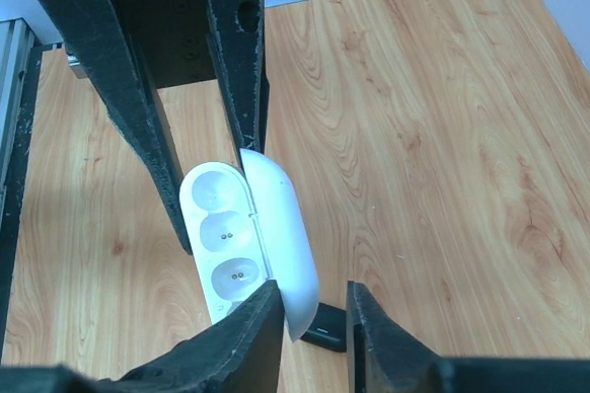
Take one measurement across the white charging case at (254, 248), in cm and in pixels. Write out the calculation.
True span ≈ 3.8 cm
Edges: (197, 263), (306, 235)
Apparent span = √((306 - 197)² + (263 - 235)²) = 113 px
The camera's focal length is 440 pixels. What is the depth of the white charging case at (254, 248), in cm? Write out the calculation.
Distance = focal length · true span / apparent span = 440 · 3.8 / 113 = 14.8 cm
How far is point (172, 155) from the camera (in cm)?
15.7
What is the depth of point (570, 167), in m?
0.480
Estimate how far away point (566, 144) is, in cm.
49.5
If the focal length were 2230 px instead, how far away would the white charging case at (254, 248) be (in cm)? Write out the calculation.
Distance = focal length · true span / apparent span = 2230 · 3.8 / 113 = 75.0 cm
